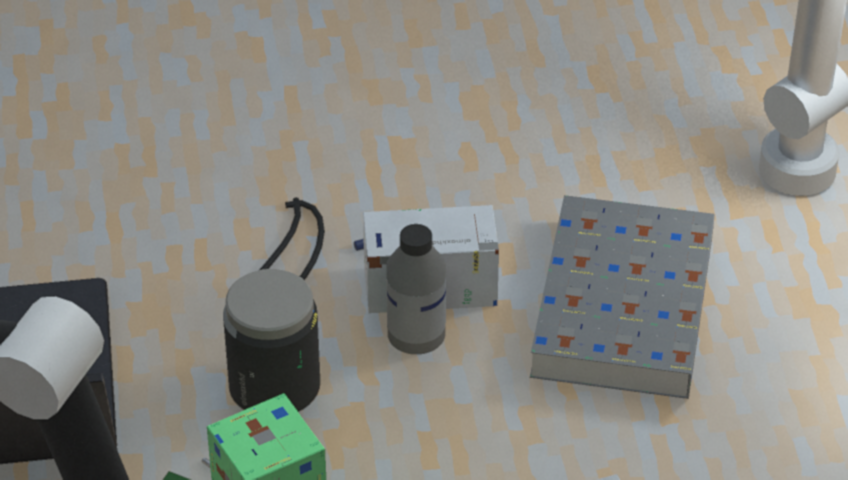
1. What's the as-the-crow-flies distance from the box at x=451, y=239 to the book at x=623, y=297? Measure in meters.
About 0.17 meters
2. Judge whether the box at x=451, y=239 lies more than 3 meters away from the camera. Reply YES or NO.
NO
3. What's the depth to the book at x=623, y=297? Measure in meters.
About 2.34 meters
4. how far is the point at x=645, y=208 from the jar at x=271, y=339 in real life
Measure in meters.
About 0.44 meters
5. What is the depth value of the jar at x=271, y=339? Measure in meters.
About 2.20 meters
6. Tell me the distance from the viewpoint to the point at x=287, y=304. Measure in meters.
About 2.22 meters
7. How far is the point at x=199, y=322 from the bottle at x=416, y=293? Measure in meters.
About 0.23 meters
